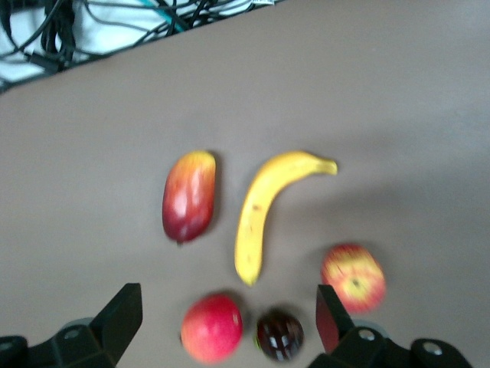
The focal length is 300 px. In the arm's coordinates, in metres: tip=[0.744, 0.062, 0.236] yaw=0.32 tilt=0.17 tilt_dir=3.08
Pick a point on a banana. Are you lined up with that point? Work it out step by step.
Banana: at (264, 215)
Going straight down, the gripper lands at: (268, 228)
Error right in the picture ≈ -0.001 m
Error up in the picture ≈ 0.022 m
Picture right, in the arm's axes = (cos(yaw), sin(yaw)) = (cos(0.32), sin(0.32)) = (0.949, 0.315)
Picture up, in the arm's axes = (-sin(yaw), cos(yaw)) = (-0.315, 0.949)
Move = error right × picture right + error up × picture up = -0.001 × (0.949, 0.315) + 0.022 × (-0.315, 0.949) = (-0.008, 0.021) m
Goal = tip + move = (0.744, 0.062) + (-0.008, 0.021) = (0.736, 0.083) m
Length of the move = √((-0.008)² + 0.021²) = 0.022 m
Lined up (within 0.02 m)? 0.022 ≥ 0.02, so no
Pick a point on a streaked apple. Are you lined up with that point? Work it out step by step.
Streaked apple: at (354, 278)
Going straight down, the gripper lands at: (268, 228)
Error right in the picture ≈ 0.100 m
Error up in the picture ≈ -0.046 m
Picture right, in the arm's axes = (cos(yaw), sin(yaw)) = (cos(0.32), sin(0.32)) = (0.949, 0.315)
Picture up, in the arm's axes = (-sin(yaw), cos(yaw)) = (-0.315, 0.949)
Move = error right × picture right + error up × picture up = 0.100 × (0.949, 0.315) + (-0.046) × (-0.315, 0.949) = (0.109, -0.012) m
Goal = tip + move = (0.744, 0.062) + (0.109, -0.012) = (0.853, 0.050) m
Length of the move = √(0.109² + (-0.012)²) = 0.110 m
Lined up (within 0.02 m)? 0.110 ≥ 0.02, so no
